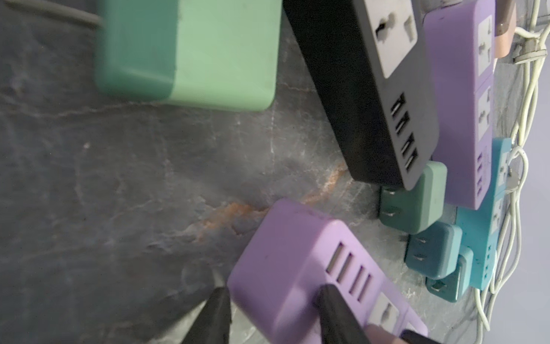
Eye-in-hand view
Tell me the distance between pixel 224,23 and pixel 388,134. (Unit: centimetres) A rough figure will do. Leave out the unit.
9
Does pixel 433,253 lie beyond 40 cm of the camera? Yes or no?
No.
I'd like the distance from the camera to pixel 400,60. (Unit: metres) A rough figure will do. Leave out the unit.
0.11
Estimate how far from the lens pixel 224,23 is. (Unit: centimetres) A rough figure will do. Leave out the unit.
6
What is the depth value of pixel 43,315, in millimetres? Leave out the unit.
71
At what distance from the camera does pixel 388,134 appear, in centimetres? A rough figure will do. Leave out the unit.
12
